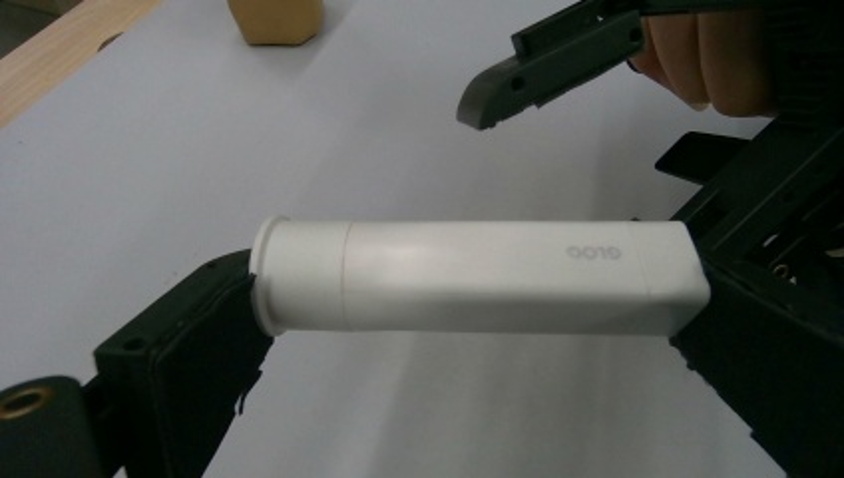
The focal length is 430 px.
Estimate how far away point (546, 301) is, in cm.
7.5
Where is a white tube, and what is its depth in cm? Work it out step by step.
Pixel: (478, 275)
Opposite edges: (255, 276), (703, 276)
Size in pixels = 703 - 255 = 448 px
Actual size ≈ 7.9 cm
Depth = focal length * actual size / size in pixels = 430 * 7.9 / 448 = 7.6 cm
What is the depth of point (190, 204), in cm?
25.9
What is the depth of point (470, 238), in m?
0.08
